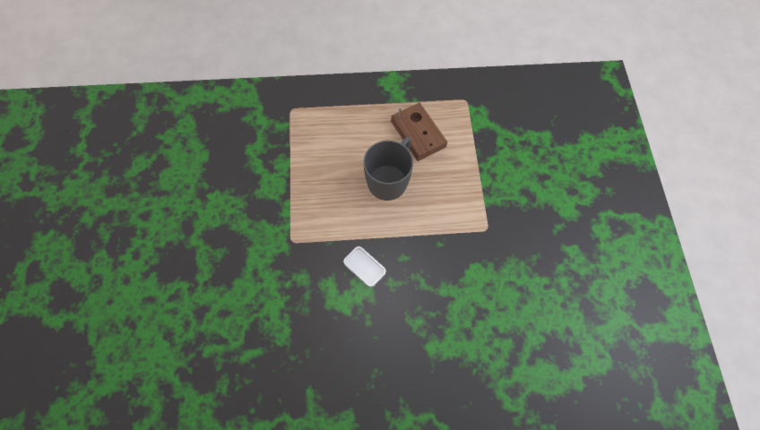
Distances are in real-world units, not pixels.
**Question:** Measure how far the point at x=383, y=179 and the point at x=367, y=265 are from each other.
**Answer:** About 176 millimetres.

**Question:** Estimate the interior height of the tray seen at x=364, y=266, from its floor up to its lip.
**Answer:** About 8 millimetres.

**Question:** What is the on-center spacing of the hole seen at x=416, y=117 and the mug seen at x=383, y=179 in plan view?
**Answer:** About 148 millimetres.

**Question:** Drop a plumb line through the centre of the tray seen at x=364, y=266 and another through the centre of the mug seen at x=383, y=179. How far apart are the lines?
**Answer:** About 177 millimetres.

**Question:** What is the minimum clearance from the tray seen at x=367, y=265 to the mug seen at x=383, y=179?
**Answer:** About 104 millimetres.

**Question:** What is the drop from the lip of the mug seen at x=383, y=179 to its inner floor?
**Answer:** About 81 millimetres.

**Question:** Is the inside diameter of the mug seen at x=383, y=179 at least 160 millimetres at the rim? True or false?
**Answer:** False.

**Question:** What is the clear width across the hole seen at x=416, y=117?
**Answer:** About 24 millimetres.

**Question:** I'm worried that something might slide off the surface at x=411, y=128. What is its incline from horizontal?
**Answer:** About 0 deg.

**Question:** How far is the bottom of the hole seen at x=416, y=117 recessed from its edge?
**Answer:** About 21 millimetres.

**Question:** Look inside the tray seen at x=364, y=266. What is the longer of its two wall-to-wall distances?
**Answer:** About 67 millimetres.

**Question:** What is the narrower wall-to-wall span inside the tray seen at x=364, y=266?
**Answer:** About 38 millimetres.

